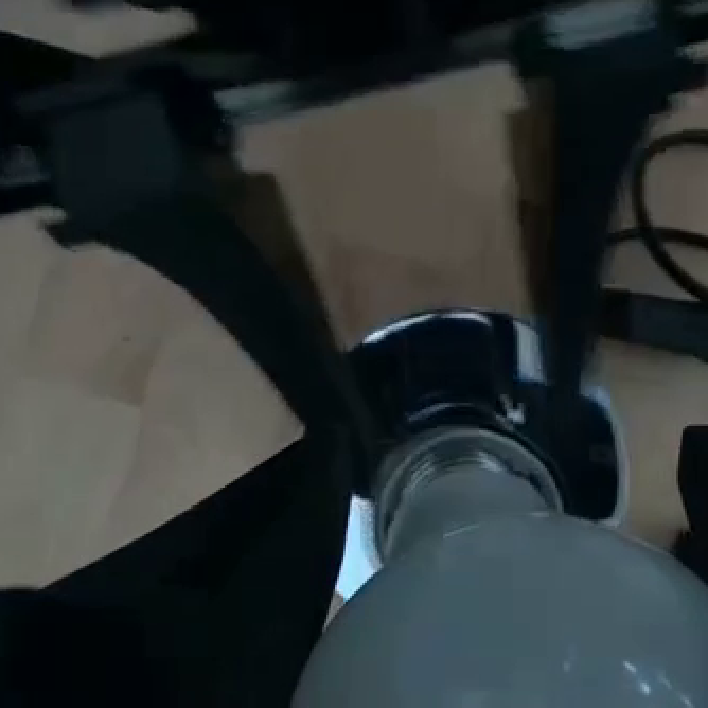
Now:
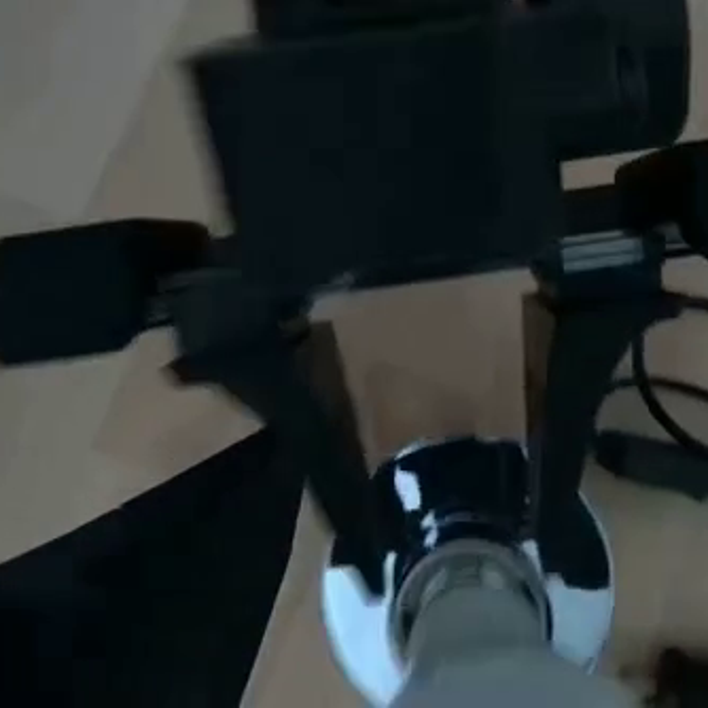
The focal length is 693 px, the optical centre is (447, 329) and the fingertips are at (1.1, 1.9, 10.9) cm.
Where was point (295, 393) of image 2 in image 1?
[230, 245]
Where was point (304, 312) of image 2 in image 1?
[226, 146]
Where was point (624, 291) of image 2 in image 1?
[631, 65]
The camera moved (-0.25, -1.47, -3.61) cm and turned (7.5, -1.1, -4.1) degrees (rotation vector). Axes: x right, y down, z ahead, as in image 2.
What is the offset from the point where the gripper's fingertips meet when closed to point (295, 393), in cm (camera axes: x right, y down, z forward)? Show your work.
In image 1: (230, 245)
Lens distortion: small
Corrected for the turn = (230, 245) rotated by (-7.5, 1.1, 4.1) degrees = (250, 322)
Shift in y = 322 − 393 = -71 px
Pixels from centre = 322 − 329 = -7 px
Depth = (focal length × move down − pixels from centre × move ahead) / shift = (693 × (-1.47) − (-7) × (-3.61)) / (-71) = (-1018.71 − 25.27) / (-71) = -1043.98 / (-71) = 14.7 cm
Right of the camera = (x − centre x) × depth / focal length = (295 − 447) × 14.7 / 693 = -3.2 cm
Down from the camera = (y − centre y) × depth / focal length = (393 − 329) × 14.7 / 693 = 1.4 cm
Offset = (right, down, depth) − fingertips = (-3.2, 1.4, 14.7) − (1.1, 1.9, 10.9) = (-4.3, -0.5, 3.8) cm
Would the fingertips close on that exact spot? no
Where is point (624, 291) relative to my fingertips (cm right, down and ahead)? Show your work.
In image 1: (631, 65)
Lens distortion: small
Corrected for the turn = (631, 65) rotated by (-7.5, 1.1, 4.1) degrees = (653, 177)
Shift in y = 177 − 291 = -114 px
Pixels from centre = 177 − 329 = -152 px
Depth = (focal length × move down − pixels from centre × move ahead) / shift = (693 × (-1.47) − (-152) × (-3.61)) / (-114) = (-1018.71 − 548.72) / (-114) = -1567.43 / (-114) = 13.7 cm
Right of the camera = (x − centre x) × depth / focal length = (624 − 447) × 13.7 / 693 = 3.5 cm
Down from the camera = (y − centre y) × depth / focal length = (291 − 329) × 13.7 / 693 = -0.8 cm
Offset = (right, down, depth) − fingertips = (3.5, -0.8, 13.7) − (1.1, 1.9, 10.9) = (2.4, -2.7, 2.8) cm
Would the fingertips close on that exact spot? no
